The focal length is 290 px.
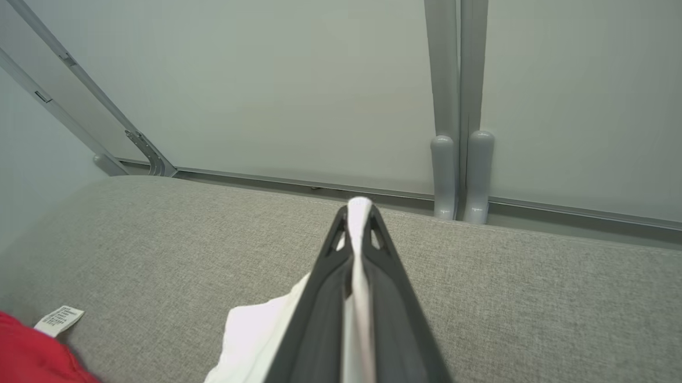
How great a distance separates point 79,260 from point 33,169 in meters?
0.689

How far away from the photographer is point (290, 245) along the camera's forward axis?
0.249 meters

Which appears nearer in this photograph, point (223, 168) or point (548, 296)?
point (548, 296)

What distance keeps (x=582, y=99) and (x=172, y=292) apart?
19.66 inches

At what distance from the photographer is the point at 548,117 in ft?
1.251

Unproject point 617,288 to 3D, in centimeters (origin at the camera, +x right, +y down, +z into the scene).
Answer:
(17.0, 6.0, 16.7)

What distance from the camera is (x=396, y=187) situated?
60.5 cm

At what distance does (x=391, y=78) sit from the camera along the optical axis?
427 millimetres

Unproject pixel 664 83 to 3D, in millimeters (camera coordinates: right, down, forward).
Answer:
(360, -121, 290)

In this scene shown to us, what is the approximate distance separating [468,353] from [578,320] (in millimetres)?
67

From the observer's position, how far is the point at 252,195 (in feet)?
1.074

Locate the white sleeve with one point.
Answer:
[248,336]

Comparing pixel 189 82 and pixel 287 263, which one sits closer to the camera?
pixel 287 263

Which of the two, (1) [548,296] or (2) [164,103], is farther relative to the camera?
(2) [164,103]

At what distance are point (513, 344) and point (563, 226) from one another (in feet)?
1.425

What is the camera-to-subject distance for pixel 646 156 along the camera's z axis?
0.356 m

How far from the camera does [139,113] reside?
2.750ft

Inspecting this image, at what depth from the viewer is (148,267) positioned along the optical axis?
271mm
